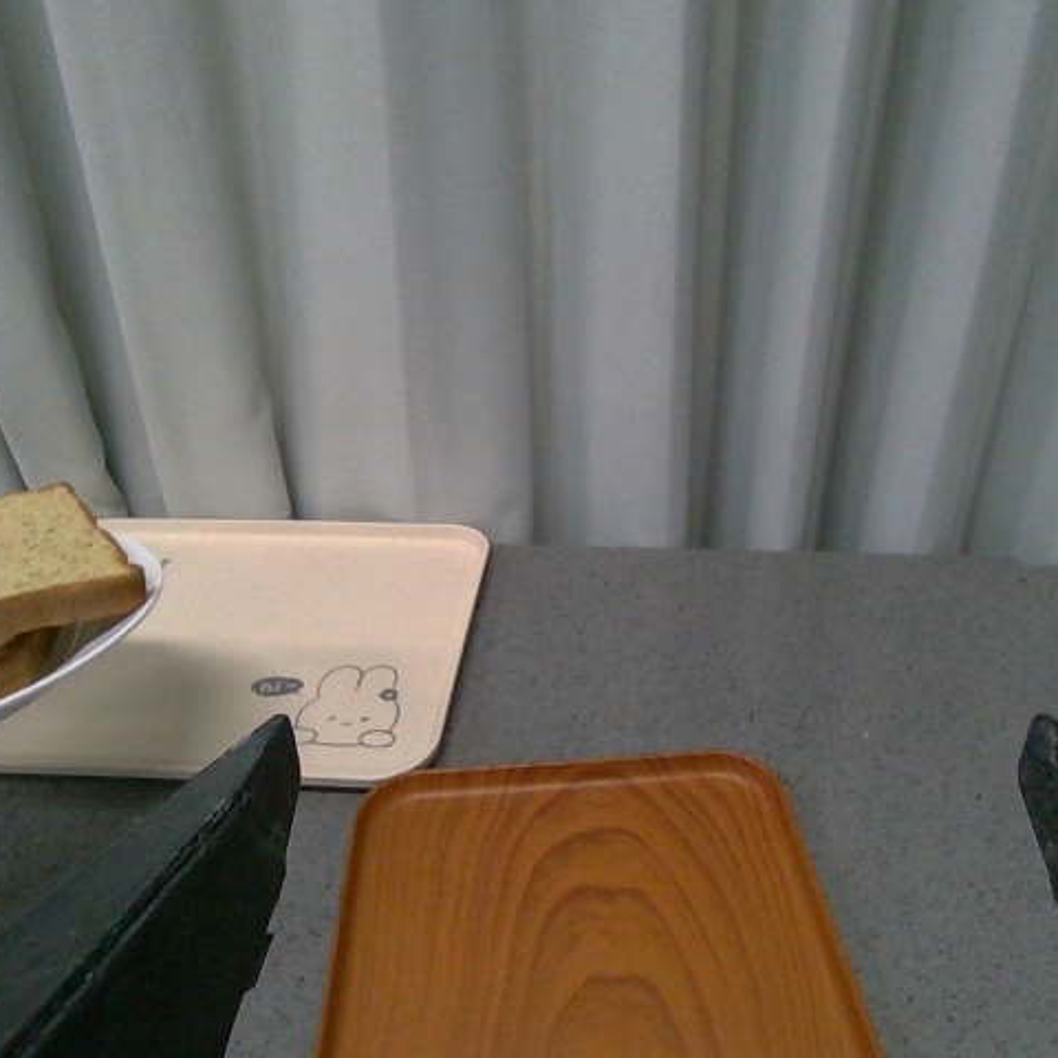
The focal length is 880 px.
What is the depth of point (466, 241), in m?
0.580
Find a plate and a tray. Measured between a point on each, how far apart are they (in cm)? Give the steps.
Plate: pixel (80, 640), depth: about 37.3 cm
Tray: pixel (585, 909), depth: about 40.2 cm
Offset across the image: about 25.1 cm
Depth offset = 40.2 - 37.3 = 2.9 cm
Distance = sqrt(offset across the image^2 + depth offset^2) = sqrt(25.1^2 + 2.9^2) = 25.3 cm
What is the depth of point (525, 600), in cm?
63.4
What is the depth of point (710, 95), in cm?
54.6
